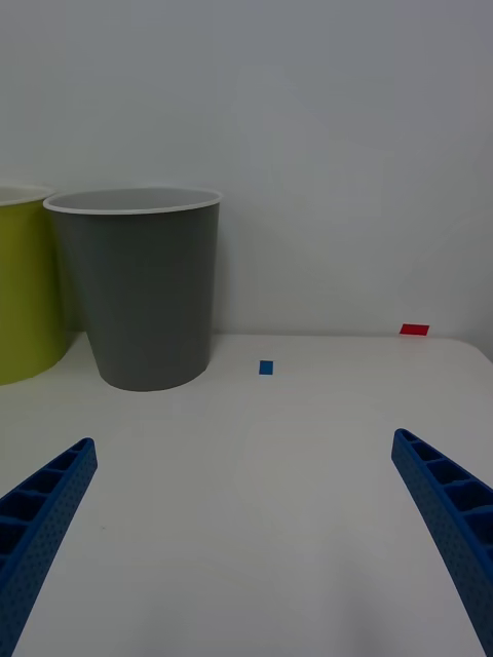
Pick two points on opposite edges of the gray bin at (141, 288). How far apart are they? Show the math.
Actual size: about 28.8 cm
Opposite edges: (132, 188), (132, 390)
Size in the image = 390 - 188 = 202 px
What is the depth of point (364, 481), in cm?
36.8
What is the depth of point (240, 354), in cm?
60.3
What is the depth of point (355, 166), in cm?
52.8
